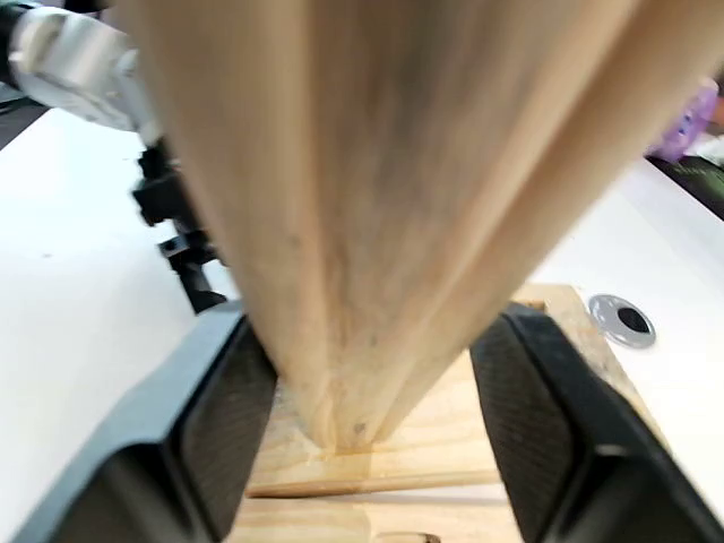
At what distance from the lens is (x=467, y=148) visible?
1.91 inches

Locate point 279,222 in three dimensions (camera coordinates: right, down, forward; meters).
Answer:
(-0.014, -0.011, 0.056)

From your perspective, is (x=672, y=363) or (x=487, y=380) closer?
(x=487, y=380)

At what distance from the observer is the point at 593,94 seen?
4.6 centimetres

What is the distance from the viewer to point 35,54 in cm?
19.3

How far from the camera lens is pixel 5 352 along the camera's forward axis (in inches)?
8.01

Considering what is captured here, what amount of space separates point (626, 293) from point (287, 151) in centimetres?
37.4

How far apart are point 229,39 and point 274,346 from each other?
0.177 feet

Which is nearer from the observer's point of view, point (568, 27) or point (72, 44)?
point (568, 27)

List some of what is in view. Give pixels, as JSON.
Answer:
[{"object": "leg", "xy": [373, 171]}]

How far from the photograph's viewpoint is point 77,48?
0.196 metres

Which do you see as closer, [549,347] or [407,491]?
[549,347]

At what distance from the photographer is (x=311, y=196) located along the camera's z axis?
0.174 feet

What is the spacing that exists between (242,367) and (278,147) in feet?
0.135

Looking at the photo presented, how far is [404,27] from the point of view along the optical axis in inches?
1.58

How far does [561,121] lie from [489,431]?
0.064 m

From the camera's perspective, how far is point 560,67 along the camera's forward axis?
0.043m

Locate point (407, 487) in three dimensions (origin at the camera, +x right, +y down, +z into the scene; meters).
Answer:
(0.020, 0.094, 0.164)
